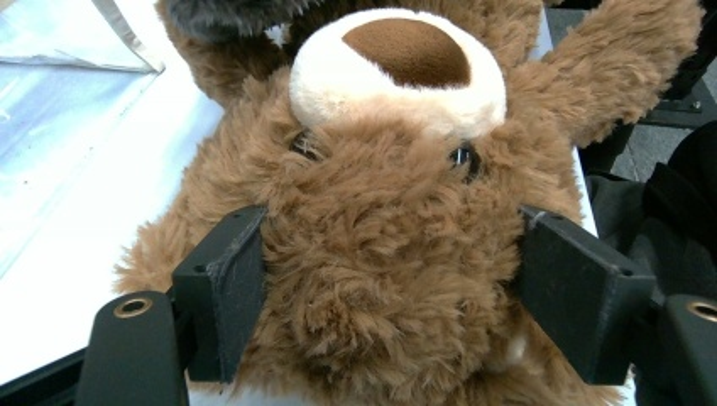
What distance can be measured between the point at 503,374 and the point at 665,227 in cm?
25.4

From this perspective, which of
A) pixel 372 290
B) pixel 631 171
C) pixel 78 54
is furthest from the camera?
pixel 631 171

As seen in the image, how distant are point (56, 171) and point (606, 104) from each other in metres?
0.30

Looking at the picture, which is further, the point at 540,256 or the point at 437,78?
the point at 437,78

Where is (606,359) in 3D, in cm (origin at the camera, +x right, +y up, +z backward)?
(4.6, -2.9, -6.8)

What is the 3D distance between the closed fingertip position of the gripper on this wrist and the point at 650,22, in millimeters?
124

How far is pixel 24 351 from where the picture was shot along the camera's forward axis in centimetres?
17.0

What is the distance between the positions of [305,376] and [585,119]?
5.01 inches

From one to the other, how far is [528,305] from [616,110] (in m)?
0.10

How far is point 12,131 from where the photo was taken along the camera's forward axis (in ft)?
0.83

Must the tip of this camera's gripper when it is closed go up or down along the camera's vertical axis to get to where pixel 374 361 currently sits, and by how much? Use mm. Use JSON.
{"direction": "down", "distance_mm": 30}

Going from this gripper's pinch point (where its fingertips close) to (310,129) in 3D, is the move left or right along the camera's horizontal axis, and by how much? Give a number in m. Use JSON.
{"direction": "left", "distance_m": 0.022}

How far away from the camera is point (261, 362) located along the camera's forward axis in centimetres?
9.4

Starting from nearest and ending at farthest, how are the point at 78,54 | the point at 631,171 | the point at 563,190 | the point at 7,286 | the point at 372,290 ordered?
the point at 372,290 < the point at 563,190 < the point at 7,286 < the point at 78,54 < the point at 631,171

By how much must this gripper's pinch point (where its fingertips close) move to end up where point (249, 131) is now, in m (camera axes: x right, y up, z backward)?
(-0.044, 0.030, -0.001)

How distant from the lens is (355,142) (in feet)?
0.30

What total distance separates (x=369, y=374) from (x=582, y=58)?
0.426 ft

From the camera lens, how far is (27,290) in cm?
18.7

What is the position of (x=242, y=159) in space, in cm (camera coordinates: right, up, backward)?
(-3.3, 1.2, -10.4)

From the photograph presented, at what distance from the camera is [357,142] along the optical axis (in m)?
0.09

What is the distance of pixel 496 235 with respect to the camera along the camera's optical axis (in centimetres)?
9.2

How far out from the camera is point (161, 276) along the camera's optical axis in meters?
0.10

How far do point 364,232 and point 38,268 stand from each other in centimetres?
20.5

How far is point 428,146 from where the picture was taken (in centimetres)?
9.2

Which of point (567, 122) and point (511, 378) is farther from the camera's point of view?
point (567, 122)

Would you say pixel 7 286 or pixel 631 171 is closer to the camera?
pixel 7 286

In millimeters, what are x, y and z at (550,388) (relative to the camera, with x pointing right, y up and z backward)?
(48, -47, -92)
